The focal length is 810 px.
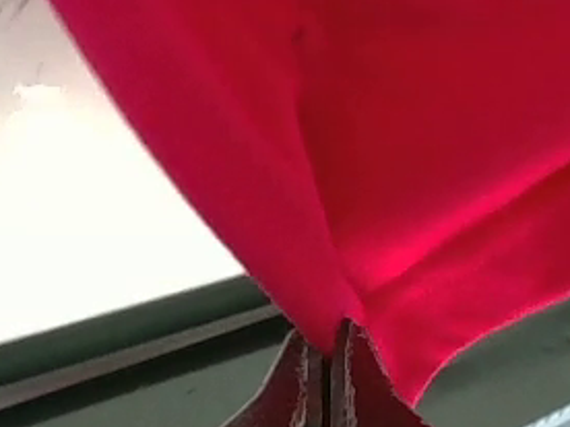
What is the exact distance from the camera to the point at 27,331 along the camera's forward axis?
235 millimetres

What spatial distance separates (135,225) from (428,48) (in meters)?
0.10

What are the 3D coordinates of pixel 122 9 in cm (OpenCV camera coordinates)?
(-3.4, -4.3, 17.4)

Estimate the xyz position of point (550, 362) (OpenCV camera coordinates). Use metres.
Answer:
(0.135, 0.076, 0.403)

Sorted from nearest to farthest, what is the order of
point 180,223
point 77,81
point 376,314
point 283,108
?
point 376,314
point 283,108
point 77,81
point 180,223

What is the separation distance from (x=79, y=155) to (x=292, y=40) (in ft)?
0.23

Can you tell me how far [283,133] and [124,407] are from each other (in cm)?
12.6

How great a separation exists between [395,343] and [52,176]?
10.7cm

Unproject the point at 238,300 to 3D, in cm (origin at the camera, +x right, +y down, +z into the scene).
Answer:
(-1.5, 2.9, 27.4)

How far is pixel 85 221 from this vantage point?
229 millimetres

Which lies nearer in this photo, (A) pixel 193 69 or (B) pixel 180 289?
(A) pixel 193 69

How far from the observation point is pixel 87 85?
211 mm

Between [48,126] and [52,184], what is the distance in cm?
1.7

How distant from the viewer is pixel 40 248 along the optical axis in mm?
225

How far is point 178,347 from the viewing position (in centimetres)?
26.9

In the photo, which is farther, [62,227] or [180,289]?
[180,289]

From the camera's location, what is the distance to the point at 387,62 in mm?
182

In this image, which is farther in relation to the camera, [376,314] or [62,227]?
[62,227]

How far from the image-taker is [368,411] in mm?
100

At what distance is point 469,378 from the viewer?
1.212 feet

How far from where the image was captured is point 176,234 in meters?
0.25

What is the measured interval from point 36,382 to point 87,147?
0.08 metres

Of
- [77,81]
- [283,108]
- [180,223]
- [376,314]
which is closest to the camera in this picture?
[376,314]
